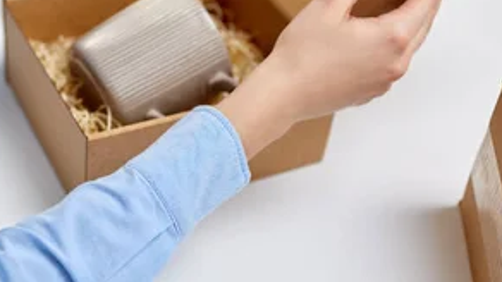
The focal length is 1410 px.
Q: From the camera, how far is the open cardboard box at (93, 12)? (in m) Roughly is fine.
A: The camera is 1.01 meters from the open cardboard box at (93, 12).
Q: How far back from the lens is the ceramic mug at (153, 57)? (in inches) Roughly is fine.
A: Looks like 37 inches.
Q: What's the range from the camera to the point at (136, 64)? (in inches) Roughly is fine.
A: Somewhere near 37 inches.
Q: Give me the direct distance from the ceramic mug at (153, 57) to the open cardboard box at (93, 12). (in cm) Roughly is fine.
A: I get 9 centimeters.
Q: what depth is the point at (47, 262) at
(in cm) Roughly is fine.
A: 81 centimeters from the camera.
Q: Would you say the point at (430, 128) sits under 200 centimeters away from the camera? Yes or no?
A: Yes.
